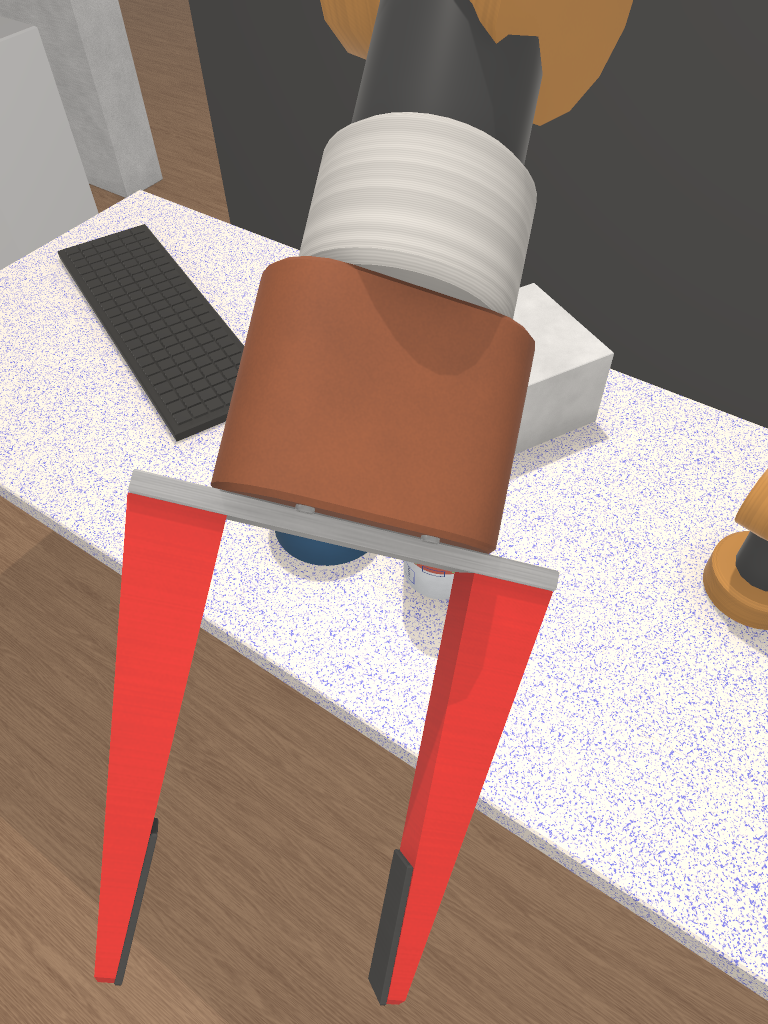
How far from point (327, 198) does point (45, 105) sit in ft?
6.424

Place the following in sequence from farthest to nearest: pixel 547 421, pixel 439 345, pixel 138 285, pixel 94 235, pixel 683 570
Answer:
pixel 94 235
pixel 138 285
pixel 547 421
pixel 683 570
pixel 439 345

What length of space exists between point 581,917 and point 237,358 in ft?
2.940

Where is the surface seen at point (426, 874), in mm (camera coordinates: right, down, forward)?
(11, 98, 203)

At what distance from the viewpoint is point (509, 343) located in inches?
7.95

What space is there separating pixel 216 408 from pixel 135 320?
0.672 feet

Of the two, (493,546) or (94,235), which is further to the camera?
(94,235)

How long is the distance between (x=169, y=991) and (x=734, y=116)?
1.281 meters

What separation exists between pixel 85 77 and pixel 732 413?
6.592 feet

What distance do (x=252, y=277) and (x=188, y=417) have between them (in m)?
0.296

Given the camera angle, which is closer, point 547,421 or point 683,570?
point 683,570

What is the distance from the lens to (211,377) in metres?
0.870

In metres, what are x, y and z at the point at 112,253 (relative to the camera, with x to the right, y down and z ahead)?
(-0.375, -0.357, 1.040)

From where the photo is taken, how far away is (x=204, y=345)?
0.908m

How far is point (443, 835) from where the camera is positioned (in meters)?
0.205

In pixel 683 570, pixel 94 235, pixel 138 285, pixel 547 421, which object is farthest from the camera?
pixel 94 235

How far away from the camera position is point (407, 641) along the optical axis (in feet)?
2.182

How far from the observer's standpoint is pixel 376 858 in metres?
1.118

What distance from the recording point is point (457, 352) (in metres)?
0.197

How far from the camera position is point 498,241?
19.6cm

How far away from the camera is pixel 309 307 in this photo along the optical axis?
0.189 m

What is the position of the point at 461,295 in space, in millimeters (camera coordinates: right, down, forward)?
(20, -57, 197)
